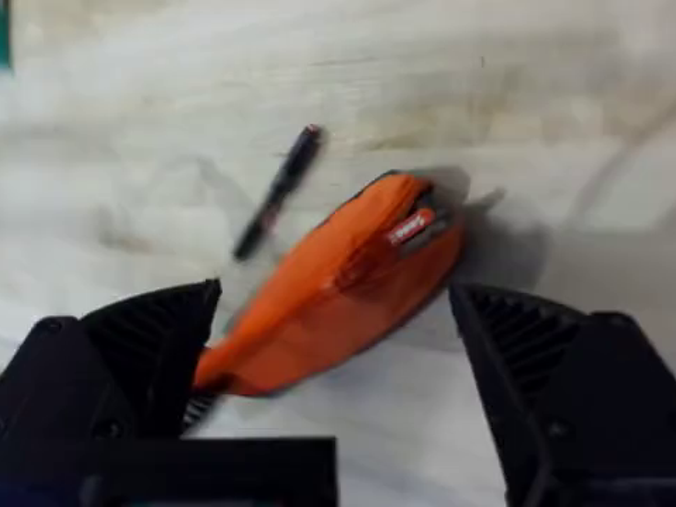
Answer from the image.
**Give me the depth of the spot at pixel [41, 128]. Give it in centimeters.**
The spot at pixel [41, 128] lies at roughly 57.4 centimeters from the camera.

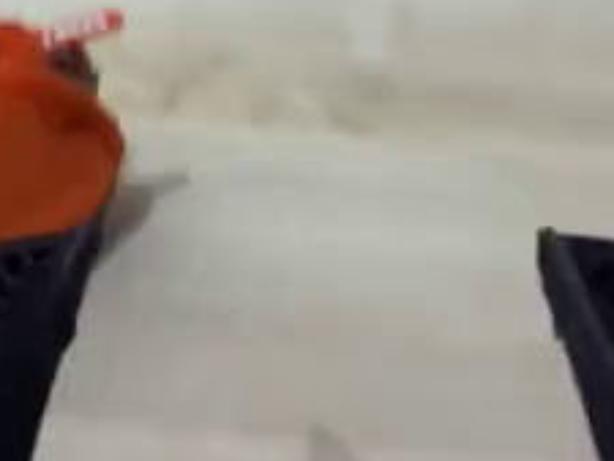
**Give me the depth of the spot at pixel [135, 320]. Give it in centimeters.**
The spot at pixel [135, 320] lies at roughly 34.4 centimeters from the camera.

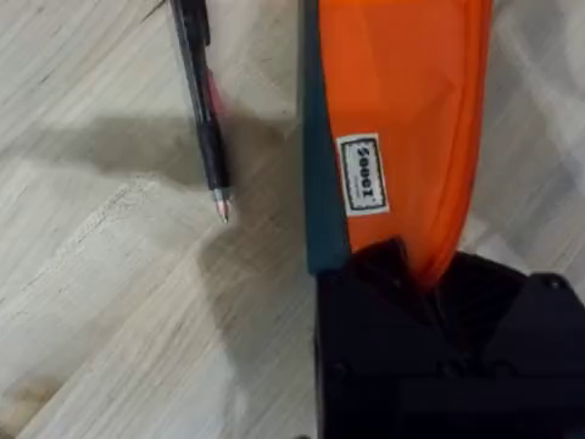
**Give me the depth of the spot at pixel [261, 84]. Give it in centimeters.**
The spot at pixel [261, 84] lies at roughly 23.7 centimeters from the camera.

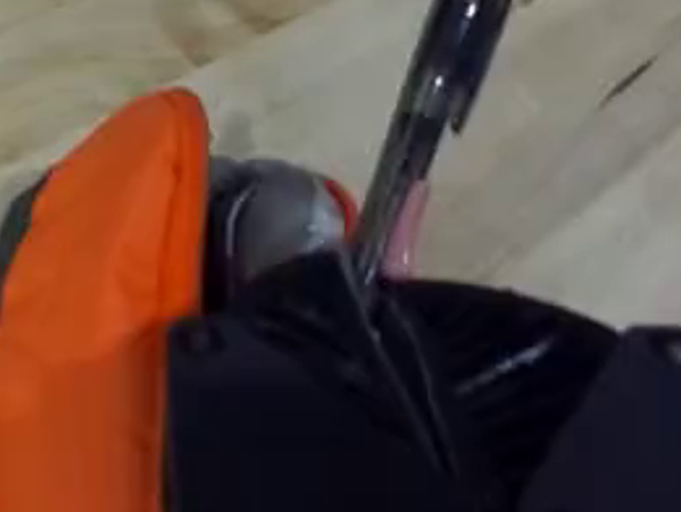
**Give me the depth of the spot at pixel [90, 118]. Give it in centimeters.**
The spot at pixel [90, 118] lies at roughly 33.5 centimeters from the camera.

